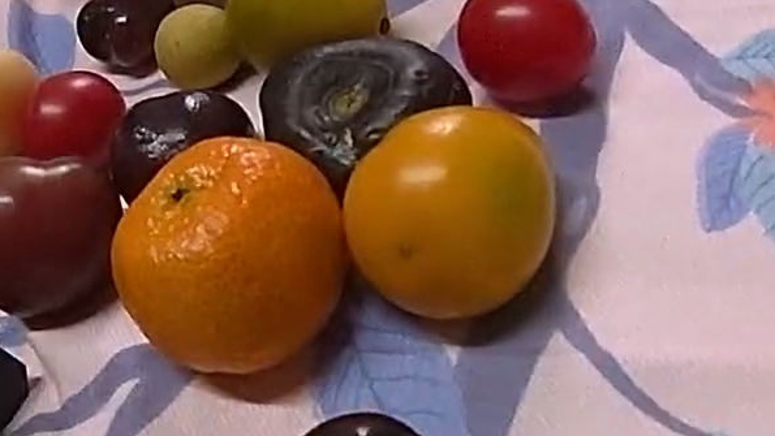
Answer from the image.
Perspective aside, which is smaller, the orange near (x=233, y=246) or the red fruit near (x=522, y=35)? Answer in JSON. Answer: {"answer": "red fruit"}
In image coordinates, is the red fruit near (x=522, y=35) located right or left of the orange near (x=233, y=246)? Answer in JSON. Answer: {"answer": "right"}
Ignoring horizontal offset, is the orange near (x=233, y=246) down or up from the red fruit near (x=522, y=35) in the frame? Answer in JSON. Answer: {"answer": "down"}
